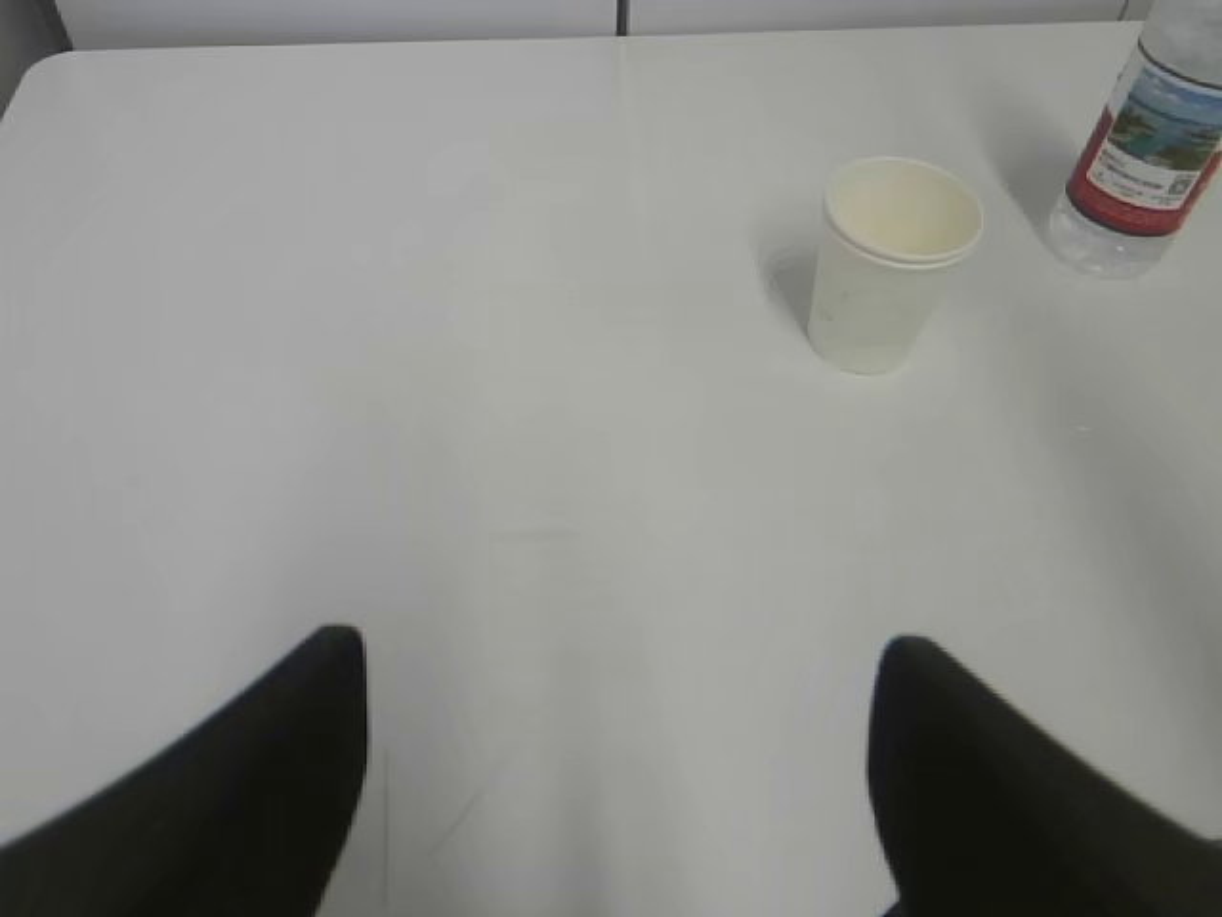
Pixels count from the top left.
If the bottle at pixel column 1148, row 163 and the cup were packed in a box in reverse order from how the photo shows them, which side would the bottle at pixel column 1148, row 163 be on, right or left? left
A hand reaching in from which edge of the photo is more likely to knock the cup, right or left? right
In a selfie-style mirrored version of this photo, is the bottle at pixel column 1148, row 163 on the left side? yes
